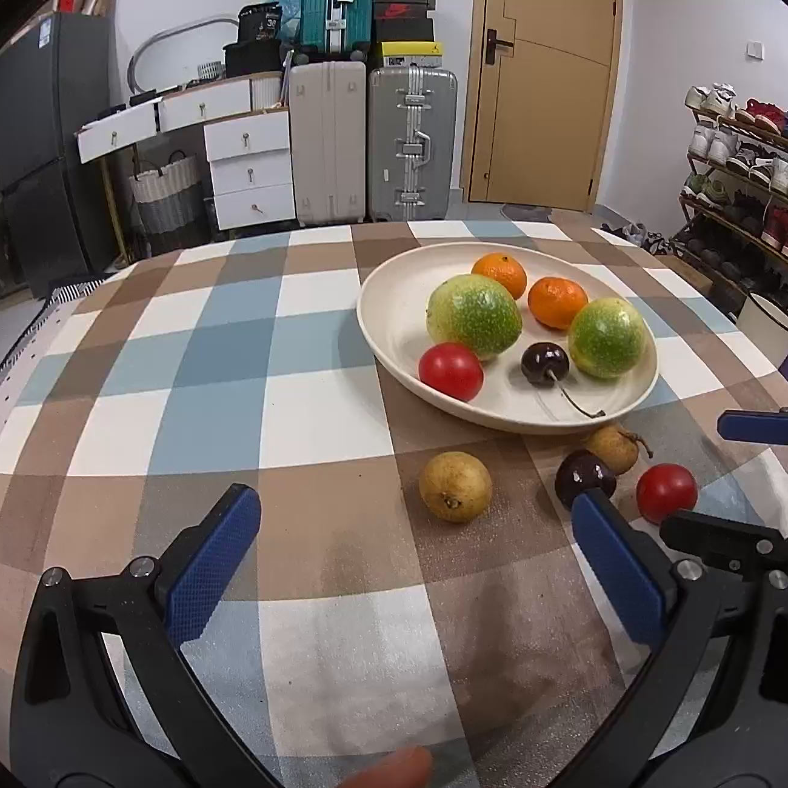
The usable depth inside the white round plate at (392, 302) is 2.4 cm.
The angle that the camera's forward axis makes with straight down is 45 deg.
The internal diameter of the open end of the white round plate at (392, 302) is 18.9 cm.
